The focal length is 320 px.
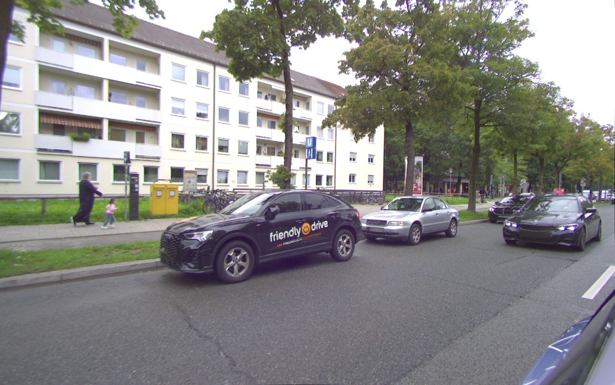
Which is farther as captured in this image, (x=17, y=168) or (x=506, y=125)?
(x=17, y=168)

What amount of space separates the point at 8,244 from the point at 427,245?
33.9 ft

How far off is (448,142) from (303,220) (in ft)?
164

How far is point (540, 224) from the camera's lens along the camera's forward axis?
860 centimetres

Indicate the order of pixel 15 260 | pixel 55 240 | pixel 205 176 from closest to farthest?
pixel 15 260, pixel 55 240, pixel 205 176

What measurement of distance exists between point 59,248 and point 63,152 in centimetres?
1997

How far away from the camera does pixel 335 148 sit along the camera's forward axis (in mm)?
41542

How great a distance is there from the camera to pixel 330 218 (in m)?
6.72

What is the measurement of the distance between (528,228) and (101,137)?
2749cm

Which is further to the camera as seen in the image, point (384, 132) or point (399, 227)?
point (384, 132)

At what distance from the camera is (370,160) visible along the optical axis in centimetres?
5039

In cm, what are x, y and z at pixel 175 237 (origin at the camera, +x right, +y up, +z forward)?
(-212, -78, 529)

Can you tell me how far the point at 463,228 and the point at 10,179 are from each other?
27.3 metres

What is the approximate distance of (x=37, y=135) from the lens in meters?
21.7

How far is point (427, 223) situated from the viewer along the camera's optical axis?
9672mm

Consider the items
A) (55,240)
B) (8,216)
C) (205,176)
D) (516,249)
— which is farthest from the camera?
(205,176)

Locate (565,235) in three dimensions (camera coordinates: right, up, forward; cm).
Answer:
(682, -116, 826)

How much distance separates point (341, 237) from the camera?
697 centimetres

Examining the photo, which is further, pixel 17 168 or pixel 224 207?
pixel 17 168

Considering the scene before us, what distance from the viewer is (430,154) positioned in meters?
54.8

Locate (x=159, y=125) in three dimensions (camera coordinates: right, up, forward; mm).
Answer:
(-12244, 5146, 27037)

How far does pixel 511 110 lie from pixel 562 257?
12.9 meters

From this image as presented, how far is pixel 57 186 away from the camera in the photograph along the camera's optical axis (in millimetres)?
22505
